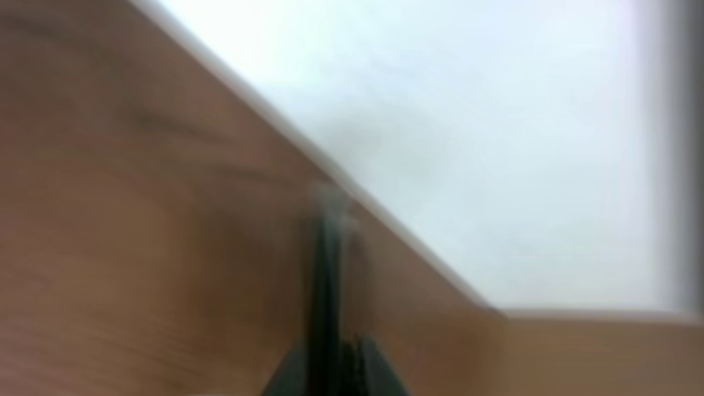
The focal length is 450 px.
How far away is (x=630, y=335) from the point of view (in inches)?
34.94

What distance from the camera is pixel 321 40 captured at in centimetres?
39.7

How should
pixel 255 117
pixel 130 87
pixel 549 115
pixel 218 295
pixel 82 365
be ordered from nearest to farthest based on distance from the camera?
pixel 82 365 → pixel 130 87 → pixel 218 295 → pixel 549 115 → pixel 255 117

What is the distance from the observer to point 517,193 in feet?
1.825

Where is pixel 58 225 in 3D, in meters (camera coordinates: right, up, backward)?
(-0.202, -0.019, -0.296)

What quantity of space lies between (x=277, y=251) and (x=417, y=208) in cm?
25.3

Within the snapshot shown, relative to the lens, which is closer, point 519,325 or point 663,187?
point 663,187

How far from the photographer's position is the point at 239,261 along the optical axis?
414 mm

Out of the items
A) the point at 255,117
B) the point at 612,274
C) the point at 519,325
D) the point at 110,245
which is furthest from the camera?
the point at 519,325

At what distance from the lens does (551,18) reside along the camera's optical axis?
333 mm

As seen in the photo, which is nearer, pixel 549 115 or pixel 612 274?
pixel 549 115

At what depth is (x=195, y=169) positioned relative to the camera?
1.274ft

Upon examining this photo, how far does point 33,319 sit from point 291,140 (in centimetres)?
29.0

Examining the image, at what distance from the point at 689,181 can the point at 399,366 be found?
0.405 metres

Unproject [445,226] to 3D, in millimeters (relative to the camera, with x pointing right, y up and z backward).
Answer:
(139, -43, -670)

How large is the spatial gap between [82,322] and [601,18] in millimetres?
428

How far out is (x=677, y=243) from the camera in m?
0.596

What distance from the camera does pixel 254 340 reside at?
41.9cm

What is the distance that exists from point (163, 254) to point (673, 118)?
453 millimetres

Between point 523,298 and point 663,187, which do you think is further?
point 523,298

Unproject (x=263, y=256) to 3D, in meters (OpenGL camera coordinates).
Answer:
(-0.088, -0.059, -0.440)

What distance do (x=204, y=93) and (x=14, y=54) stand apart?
14.9cm

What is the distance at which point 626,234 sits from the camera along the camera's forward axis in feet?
1.945
